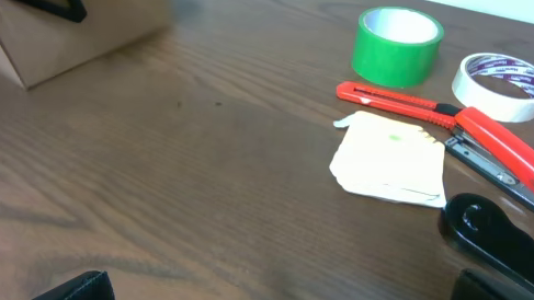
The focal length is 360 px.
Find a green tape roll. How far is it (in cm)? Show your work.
Location: (390, 59)
Edge pixels: (356, 40), (435, 53)
Apparent size = √((435 − 356)² + (53 − 40)²) = 80 px
True size ≈ 8.0 cm
Depth = focal length × true size / apparent size = 360 × 8.0 / 80 = 36.0 cm
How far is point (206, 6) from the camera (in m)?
0.497
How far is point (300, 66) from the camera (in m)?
0.401
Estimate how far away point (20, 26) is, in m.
0.317
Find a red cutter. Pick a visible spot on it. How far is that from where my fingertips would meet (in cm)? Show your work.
Where the fingertips would meet: pixel (278, 297), depth ≈ 9.5 cm
Red cutter: pixel (484, 145), depth ≈ 28.1 cm
Forward = object depth − fingertip depth = 28.1 − 9.5 = 18.6 cm
Right of the fingertips ≈ 16.3 cm
Down from the fingertips ≈ -5.2 cm
Total distance = √(forward² + right² + down²) = √(18.6² + 16.3² + (-5.2)²) = 25.3 cm
